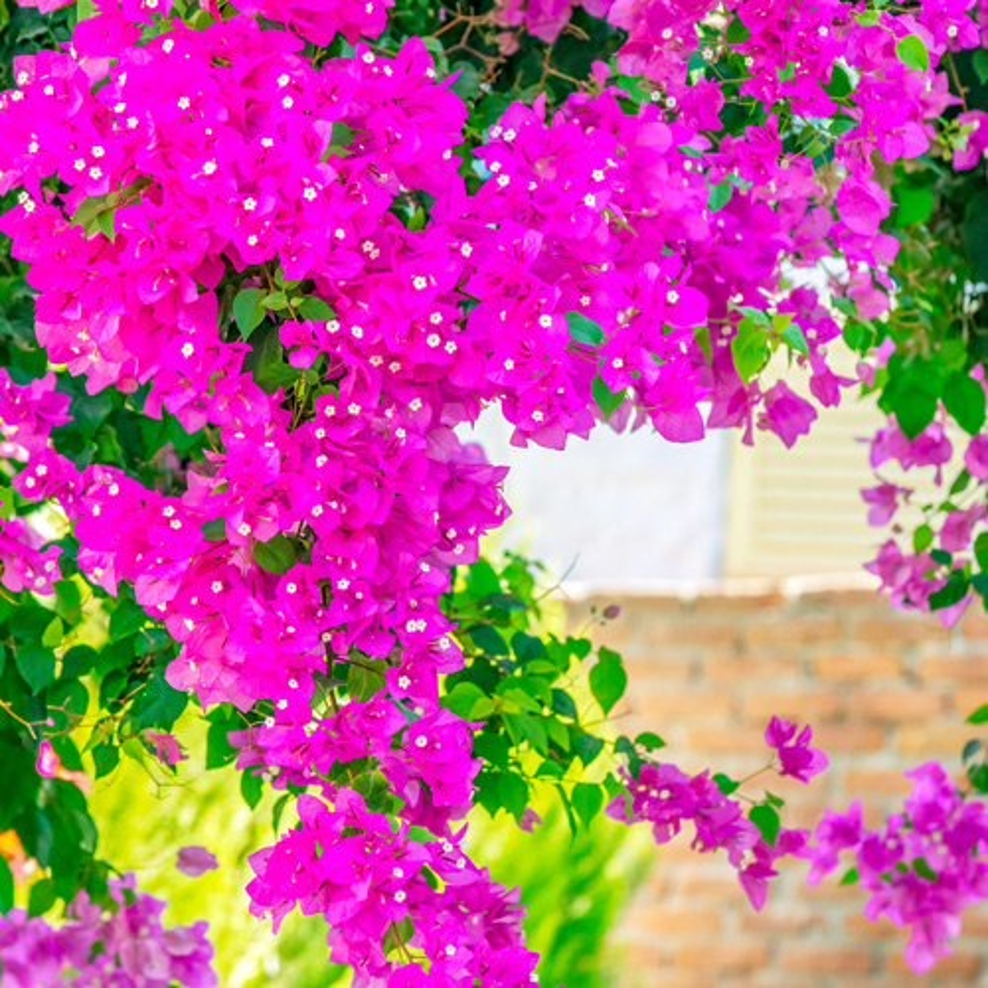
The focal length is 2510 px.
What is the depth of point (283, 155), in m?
2.091
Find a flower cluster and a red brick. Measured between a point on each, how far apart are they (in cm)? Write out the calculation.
Flower cluster: at (724, 811), depth ≈ 250.4 cm
Red brick: at (684, 704), depth ≈ 458.7 cm
Gap across the image ≈ 13.7 cm
Depth gap = 458.7 − 250.4 = 208.3 cm
Total distance = √(gap across the image² + depth gap²) = √(13.7² + 208.3²) = 208.8 cm
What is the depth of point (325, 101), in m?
2.114
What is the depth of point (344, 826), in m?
2.172
